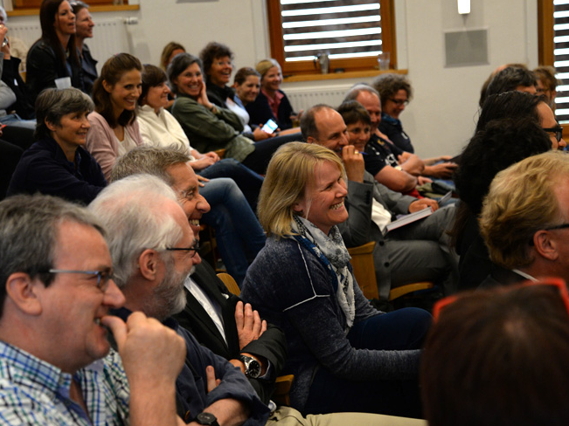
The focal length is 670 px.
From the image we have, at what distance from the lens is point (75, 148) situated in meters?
3.28

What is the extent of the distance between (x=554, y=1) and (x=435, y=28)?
4.52 ft

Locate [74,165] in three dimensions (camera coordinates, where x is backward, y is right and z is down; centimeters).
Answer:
(-329, -102, -23)

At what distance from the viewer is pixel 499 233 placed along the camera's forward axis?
5.52 ft

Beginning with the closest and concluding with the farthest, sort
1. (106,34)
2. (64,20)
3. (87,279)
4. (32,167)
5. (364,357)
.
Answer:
(87,279)
(364,357)
(32,167)
(64,20)
(106,34)

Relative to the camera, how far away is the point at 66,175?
3.16m

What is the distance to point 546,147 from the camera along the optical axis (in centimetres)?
228

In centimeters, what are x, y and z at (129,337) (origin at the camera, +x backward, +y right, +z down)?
(-114, -26, 21)

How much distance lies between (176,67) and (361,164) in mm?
2183

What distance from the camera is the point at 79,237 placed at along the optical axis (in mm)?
1147

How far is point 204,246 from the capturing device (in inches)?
152

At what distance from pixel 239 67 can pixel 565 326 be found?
6.55m

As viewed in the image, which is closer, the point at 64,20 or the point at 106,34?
the point at 64,20

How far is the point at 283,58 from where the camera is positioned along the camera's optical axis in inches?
287

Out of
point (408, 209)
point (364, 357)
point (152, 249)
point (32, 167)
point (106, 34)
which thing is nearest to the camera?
point (152, 249)

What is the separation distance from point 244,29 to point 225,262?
153 inches

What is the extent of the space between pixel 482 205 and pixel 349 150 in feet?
3.90

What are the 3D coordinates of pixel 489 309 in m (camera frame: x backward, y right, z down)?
(-0.71, 0.22, 0.10)

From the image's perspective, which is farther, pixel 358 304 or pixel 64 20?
pixel 64 20

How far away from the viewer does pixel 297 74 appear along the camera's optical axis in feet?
23.9

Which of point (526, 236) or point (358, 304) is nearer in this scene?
point (526, 236)

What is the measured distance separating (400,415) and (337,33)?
578cm

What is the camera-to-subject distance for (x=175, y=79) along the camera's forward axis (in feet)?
16.2
